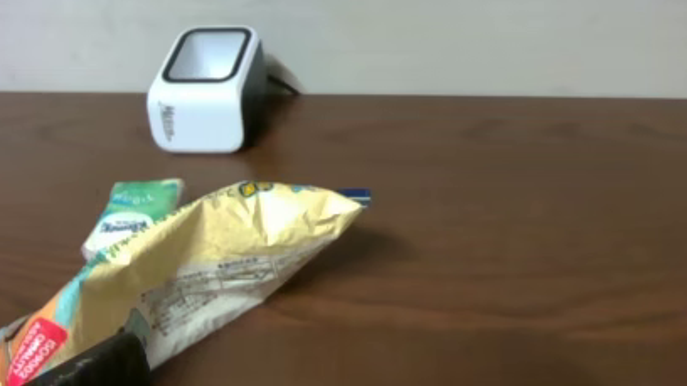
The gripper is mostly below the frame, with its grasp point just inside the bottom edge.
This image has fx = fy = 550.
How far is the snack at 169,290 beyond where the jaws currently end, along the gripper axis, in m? 0.160 m
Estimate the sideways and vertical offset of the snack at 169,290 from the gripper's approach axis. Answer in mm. 128 mm left, 99 mm down
